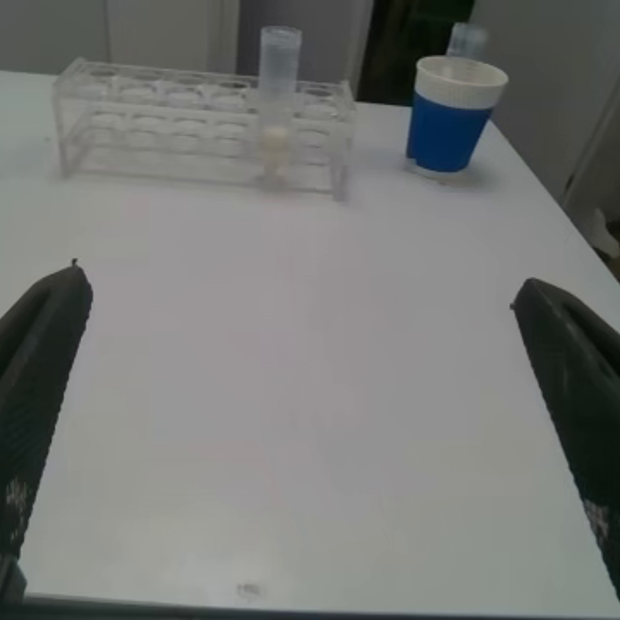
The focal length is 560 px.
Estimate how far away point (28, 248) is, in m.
0.39
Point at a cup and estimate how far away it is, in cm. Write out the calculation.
Location: (460, 83)
Endpoints: (449, 174), (463, 60)
Apparent size = sqrt((463 - 449)**2 + (174 - 60)**2) = 115 px
Physical size ~ 9.8 cm
Distance = focal length * physical size / apparent size = 560 * 9.8 / 115 = 47.7 cm
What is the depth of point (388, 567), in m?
0.23
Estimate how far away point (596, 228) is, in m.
1.71
